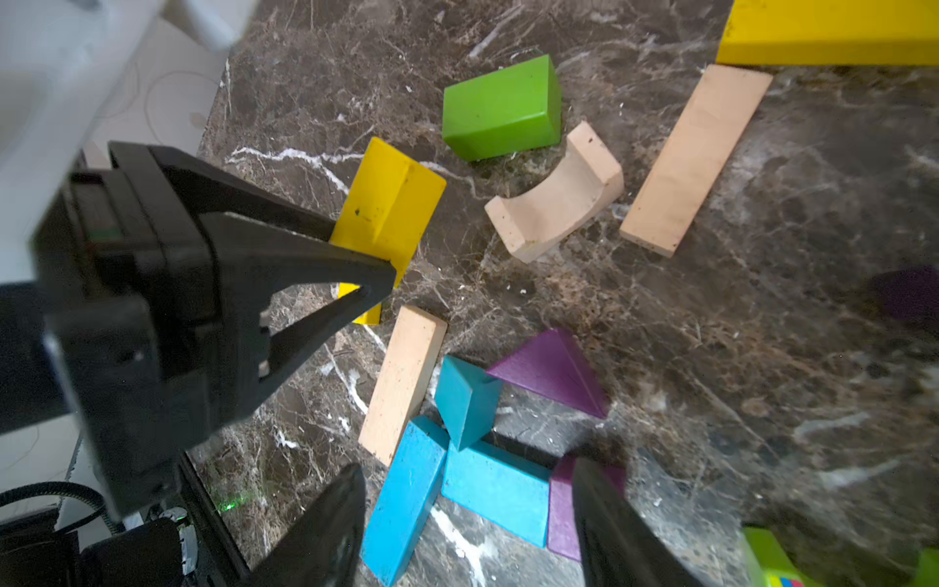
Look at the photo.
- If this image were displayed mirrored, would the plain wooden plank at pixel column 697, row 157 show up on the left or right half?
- Left
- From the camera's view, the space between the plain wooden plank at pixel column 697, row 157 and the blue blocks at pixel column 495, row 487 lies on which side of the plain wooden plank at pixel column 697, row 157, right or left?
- Left
